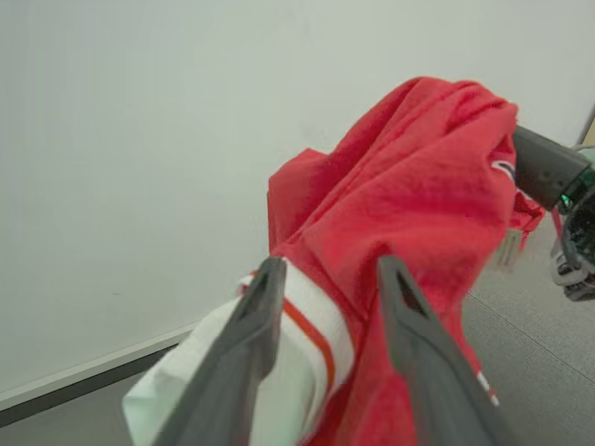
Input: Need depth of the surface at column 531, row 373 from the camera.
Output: 0.407 meters, roughly.
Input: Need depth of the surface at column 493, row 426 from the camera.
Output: 0.057 meters, roughly.
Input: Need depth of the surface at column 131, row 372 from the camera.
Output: 0.660 meters, roughly.
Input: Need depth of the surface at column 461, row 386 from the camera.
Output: 0.064 meters, roughly.
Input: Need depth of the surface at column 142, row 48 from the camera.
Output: 0.468 meters, roughly.
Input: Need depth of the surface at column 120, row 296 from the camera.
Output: 0.600 meters, roughly.
